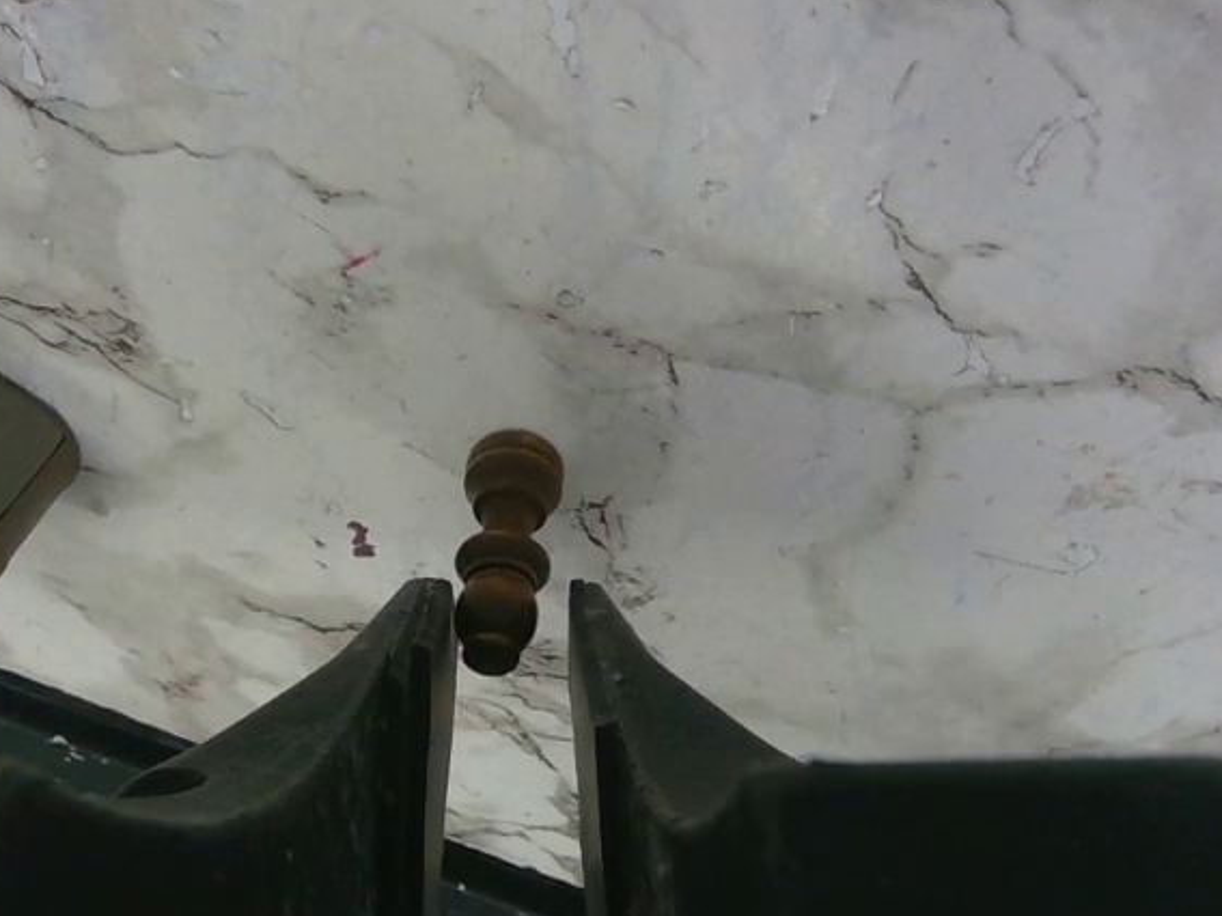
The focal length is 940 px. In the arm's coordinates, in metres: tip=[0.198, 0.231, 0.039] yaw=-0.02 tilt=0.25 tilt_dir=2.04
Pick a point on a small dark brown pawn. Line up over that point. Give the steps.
Small dark brown pawn: pixel (514, 462)
Where the gripper would land: (508, 598)
Offset right in the picture: about -0.001 m
Offset up in the picture: about 0.012 m
Picture right, in the arm's axes = (cos(yaw), sin(yaw)) = (cos(-0.02), sin(-0.02)) = (1.000, -0.020)
Picture up, in the arm's axes = (-sin(yaw), cos(yaw)) = (0.020, 1.000)
Move = offset right * picture right + offset up * picture up = -0.001 * (1.000, -0.020) + 0.012 * (0.020, 1.000) = (-0.001, 0.012) m
Target = tip + move = (0.198, 0.231) + (-0.001, 0.012) = (0.197, 0.243) m
Length of the move = sqrt((-0.001)^2 + 0.012^2) = 0.012 m
Already lined up (within 0.02 m)? 0.012 < 0.02, so yes
